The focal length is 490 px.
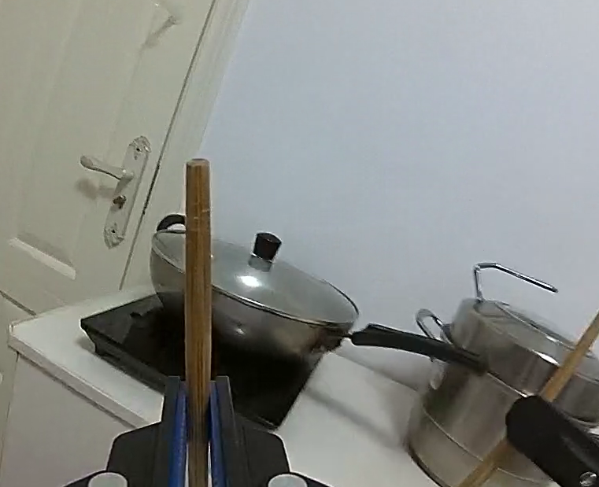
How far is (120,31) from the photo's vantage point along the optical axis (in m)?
0.98

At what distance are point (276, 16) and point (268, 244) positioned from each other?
508mm

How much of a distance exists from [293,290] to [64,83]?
781 mm

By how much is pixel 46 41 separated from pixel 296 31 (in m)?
0.64

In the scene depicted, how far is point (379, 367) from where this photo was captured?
3.041 feet

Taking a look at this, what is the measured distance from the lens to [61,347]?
54.3cm

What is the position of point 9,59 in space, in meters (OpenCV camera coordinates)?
(-0.741, -0.510, 1.061)

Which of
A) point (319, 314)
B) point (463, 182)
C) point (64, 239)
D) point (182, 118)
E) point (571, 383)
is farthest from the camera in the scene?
point (64, 239)

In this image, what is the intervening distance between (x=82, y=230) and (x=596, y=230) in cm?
110.0

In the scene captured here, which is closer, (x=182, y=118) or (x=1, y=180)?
(x=182, y=118)

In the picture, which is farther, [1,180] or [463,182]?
[1,180]

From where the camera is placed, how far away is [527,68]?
81.8 cm

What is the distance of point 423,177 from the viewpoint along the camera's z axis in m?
0.88

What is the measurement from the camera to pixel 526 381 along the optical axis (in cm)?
54.4

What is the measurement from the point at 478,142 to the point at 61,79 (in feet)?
3.08

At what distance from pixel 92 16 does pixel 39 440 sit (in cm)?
95.6

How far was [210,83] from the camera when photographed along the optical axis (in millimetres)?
945

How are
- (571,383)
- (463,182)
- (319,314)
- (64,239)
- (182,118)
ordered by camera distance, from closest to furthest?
(571,383) < (319,314) < (463,182) < (182,118) < (64,239)

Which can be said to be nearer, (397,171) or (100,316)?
(100,316)

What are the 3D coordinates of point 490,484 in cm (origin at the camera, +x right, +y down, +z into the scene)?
(26.6, 30.3, 54.9)

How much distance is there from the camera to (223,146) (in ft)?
3.14

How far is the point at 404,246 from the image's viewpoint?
2.931ft

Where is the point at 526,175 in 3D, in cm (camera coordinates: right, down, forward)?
(43.0, -12.8, 83.6)
